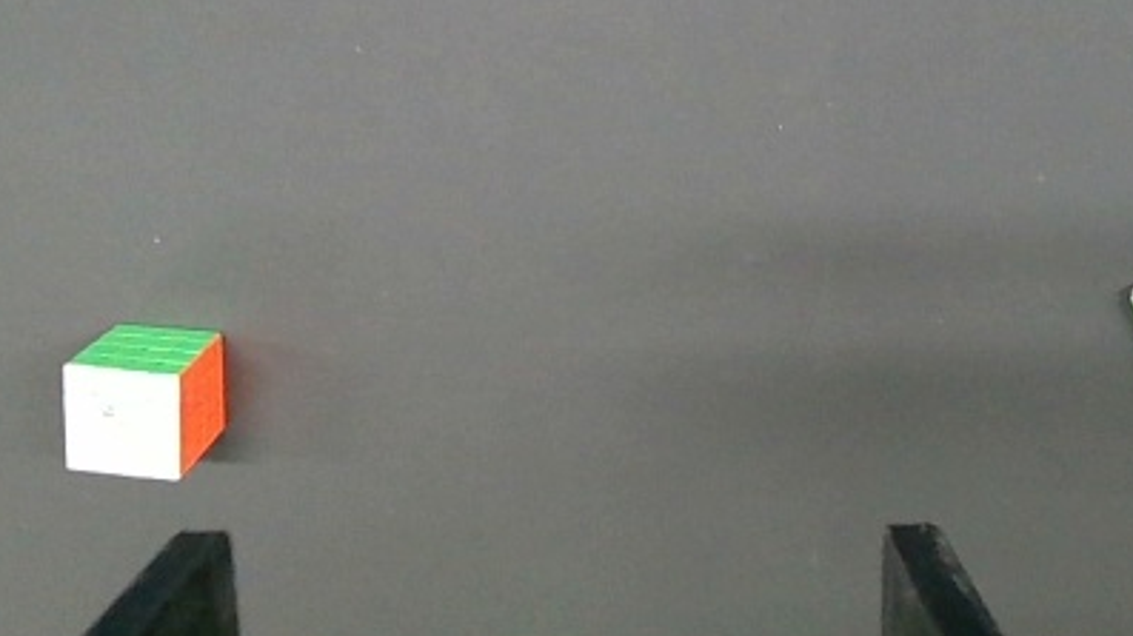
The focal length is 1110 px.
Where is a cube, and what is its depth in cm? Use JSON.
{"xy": [146, 392], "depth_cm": 56.4}
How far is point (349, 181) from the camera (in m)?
0.595
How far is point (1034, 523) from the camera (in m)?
0.627
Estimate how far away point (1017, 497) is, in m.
0.624
